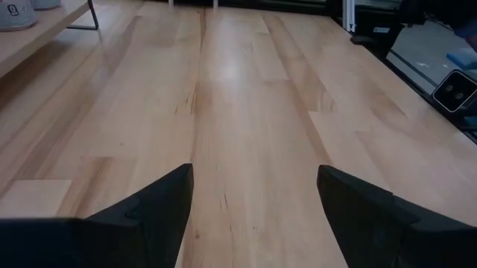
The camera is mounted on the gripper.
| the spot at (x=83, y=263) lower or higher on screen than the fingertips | lower |
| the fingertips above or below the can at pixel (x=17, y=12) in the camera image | below |
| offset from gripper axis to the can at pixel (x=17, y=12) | left: 26.9cm, up: 9.6cm |
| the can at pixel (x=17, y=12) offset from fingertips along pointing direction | 21.3cm |
